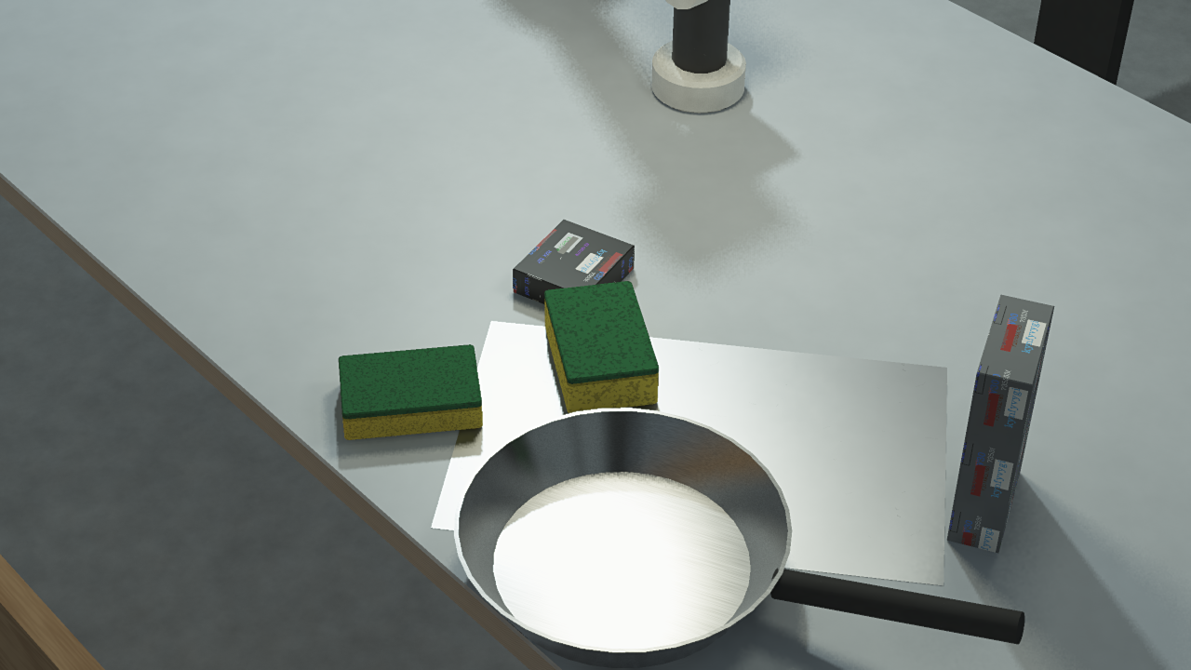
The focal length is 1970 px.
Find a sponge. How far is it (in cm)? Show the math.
Location: (409, 392)
Edges: (341, 398), (479, 385)
Apparent size = √((479 - 341)² + (398 - 385)²) = 139 px
Real size ≈ 10.7 cm
Distance = focal length × real size / apparent size = 1970 × 10.7 / 139 = 151.6 cm
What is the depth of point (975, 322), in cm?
164.1
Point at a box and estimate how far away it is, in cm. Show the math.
Location: (999, 422)
Edges: (972, 546), (1023, 299)
Apparent size = √((1023 - 972)² + (546 - 299)²) = 252 px
Real size ≈ 18.7 cm
Distance = focal length × real size / apparent size = 1970 × 18.7 / 252 = 146.2 cm
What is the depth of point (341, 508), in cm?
275.3
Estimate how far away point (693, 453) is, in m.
1.480
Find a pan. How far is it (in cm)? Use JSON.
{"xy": [652, 542], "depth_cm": 144.0}
